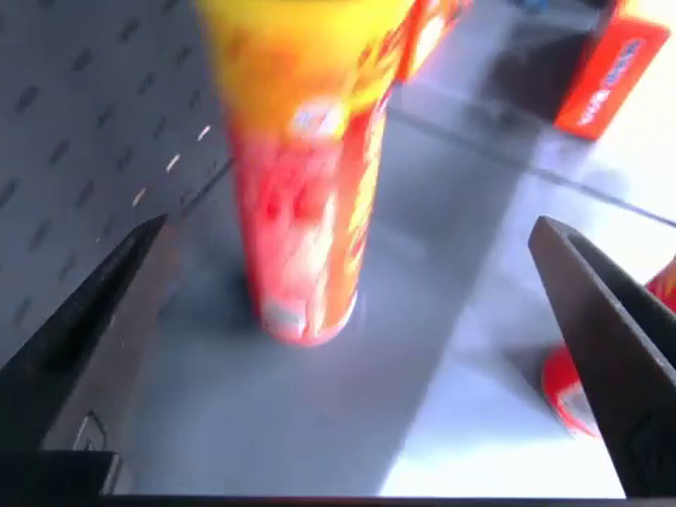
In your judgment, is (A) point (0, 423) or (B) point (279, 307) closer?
(A) point (0, 423)

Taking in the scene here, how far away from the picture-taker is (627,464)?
0.086 metres

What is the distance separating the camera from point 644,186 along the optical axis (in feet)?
1.248

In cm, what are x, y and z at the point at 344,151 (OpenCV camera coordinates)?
(0.2, -3.6, 16.5)

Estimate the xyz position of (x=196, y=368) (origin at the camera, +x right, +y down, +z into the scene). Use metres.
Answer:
(-0.082, 0.067, 0.265)

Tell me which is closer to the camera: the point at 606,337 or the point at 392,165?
the point at 606,337

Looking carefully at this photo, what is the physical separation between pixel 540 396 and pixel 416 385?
74mm

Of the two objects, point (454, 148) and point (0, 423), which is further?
point (454, 148)

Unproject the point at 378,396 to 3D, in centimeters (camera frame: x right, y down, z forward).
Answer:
(2.3, 8.1, 26.2)

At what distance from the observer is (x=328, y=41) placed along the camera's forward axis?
0.416ft

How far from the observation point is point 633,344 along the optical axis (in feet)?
0.286

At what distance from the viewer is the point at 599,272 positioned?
0.105m

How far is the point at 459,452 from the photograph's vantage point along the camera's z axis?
0.820 feet

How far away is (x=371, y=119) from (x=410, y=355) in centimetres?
16.1

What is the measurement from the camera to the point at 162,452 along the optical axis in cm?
23.8

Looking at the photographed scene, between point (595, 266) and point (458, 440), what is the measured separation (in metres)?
0.177

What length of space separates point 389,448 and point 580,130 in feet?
1.027

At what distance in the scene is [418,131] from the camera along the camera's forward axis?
1.290ft

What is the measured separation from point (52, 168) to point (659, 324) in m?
0.201

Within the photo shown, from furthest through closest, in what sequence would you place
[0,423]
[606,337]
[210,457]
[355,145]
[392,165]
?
[392,165] → [210,457] → [355,145] → [606,337] → [0,423]

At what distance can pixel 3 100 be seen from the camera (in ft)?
0.490

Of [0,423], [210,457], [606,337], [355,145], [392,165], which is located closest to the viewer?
[0,423]

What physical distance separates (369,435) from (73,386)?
203 millimetres
